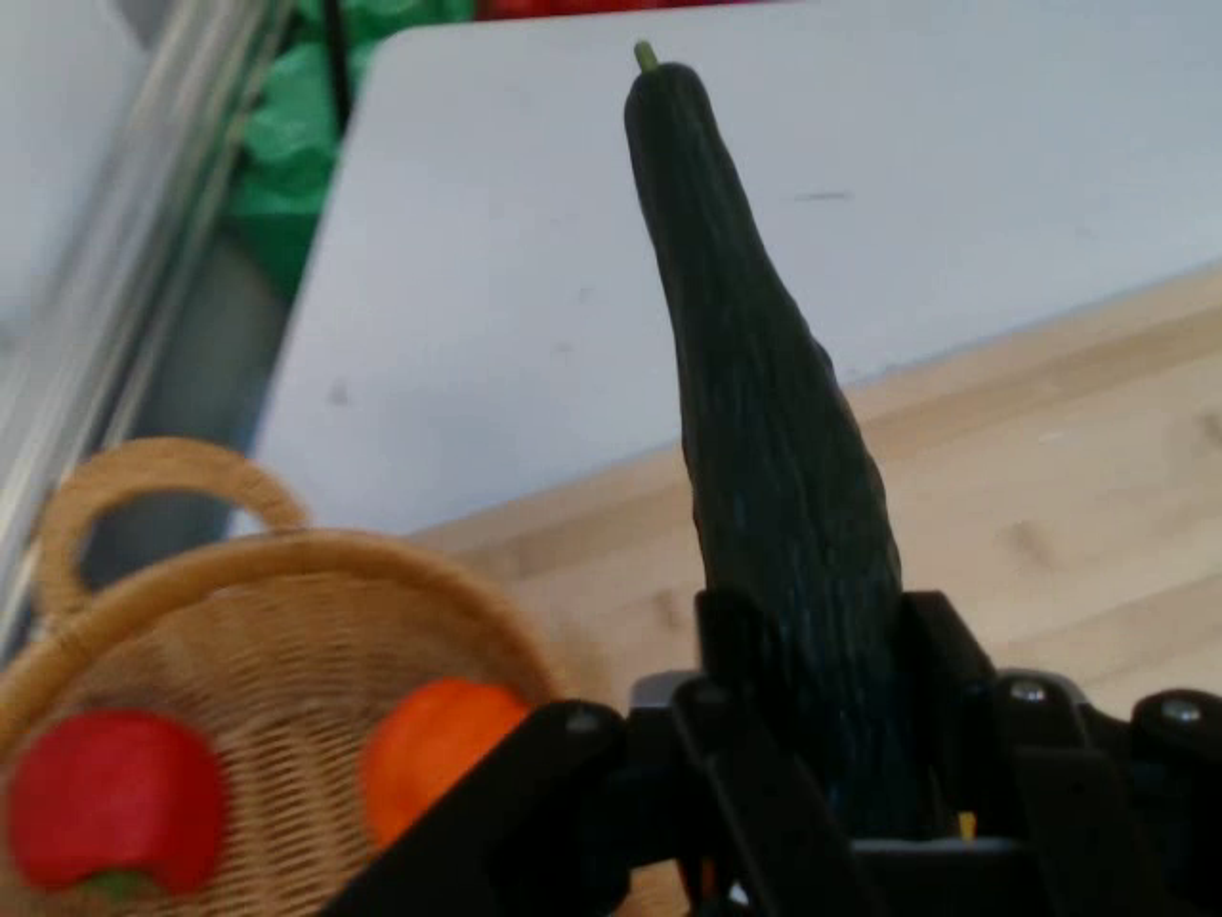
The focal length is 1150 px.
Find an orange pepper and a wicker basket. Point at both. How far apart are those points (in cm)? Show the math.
Orange pepper: pixel (451, 721), depth ≈ 40.1 cm
Wicker basket: pixel (277, 640), depth ≈ 49.1 cm
Gap in the image plane ≈ 8.7 cm
Depth gap = 49.1 - 40.1 = 9.0 cm
Straight-line distance = √(gap in the image plane² + depth gap²) = √(8.7² + 9.0²) = 12.5 cm
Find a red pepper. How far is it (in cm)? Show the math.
Position in the image: (117, 791)
Edge pixels: (114, 872), (119, 711)
Size in the image = √((119 - 114)² + (872 - 711)²) = 161 px
Physical size ≈ 6.2 cm
Distance = focal length × physical size / size in the image = 1150 × 6.2 / 161 = 44.3 cm
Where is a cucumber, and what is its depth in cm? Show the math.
Position in the image: (787, 486)
Edge pixels: (686, 459), (855, 426)
Size in the image = √((855 - 686)² + (459 - 426)²) = 172 px
Physical size ≈ 2.7 cm
Distance = focal length × physical size / size in the image = 1150 × 2.7 / 172 = 18.1 cm
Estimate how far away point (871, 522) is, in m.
0.174
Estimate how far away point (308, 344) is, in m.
0.642
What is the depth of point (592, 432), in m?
0.576
